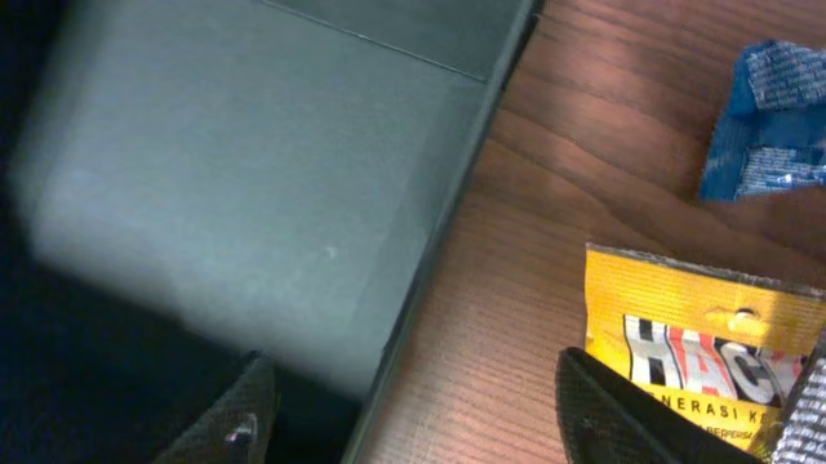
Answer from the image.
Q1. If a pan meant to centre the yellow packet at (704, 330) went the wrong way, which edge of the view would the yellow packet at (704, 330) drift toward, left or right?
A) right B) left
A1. A

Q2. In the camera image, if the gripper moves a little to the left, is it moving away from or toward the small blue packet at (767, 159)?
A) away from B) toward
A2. A

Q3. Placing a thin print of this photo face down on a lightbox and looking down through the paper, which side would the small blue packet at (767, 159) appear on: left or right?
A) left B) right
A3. A

